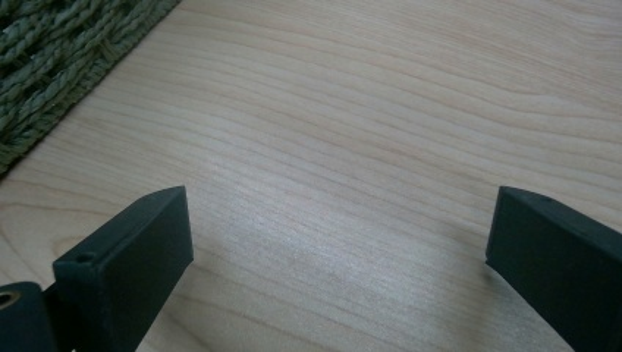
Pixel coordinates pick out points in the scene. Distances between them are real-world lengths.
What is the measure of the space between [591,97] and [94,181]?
0.658 ft

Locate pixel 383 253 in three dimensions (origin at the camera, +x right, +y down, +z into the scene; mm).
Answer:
(24, 25, 104)

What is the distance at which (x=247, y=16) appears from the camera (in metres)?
0.156

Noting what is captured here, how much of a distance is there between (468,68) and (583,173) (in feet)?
0.199

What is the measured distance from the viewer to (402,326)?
0.309ft

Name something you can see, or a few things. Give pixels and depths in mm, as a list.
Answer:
- basket (59, 50): 116 mm

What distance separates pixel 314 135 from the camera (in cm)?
12.4

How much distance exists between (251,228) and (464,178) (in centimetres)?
7.8

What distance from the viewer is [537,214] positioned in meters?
0.070

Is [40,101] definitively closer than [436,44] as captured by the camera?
Yes

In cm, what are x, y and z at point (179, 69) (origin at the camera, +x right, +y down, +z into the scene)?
(-5.8, -4.7, 14.0)

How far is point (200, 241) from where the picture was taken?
0.347 ft

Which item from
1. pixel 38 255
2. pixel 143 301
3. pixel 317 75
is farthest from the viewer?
pixel 317 75

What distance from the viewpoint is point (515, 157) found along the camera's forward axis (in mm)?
120

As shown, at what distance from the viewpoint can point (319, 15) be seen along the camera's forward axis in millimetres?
156

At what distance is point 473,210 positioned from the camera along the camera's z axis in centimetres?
11.0

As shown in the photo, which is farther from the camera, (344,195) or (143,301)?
(344,195)

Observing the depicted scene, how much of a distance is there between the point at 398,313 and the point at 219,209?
6.7 cm
